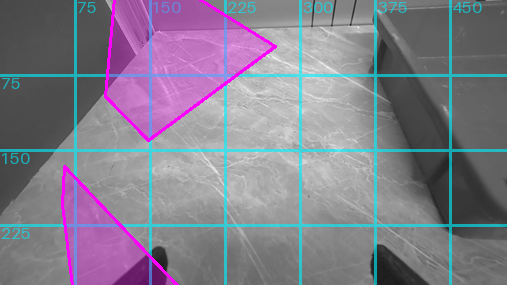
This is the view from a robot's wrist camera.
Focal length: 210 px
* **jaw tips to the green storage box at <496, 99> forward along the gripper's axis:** 16 centimetres
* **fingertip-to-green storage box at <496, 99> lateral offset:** Right by 25 centimetres
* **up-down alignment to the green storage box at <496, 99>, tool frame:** Up by 2 centimetres
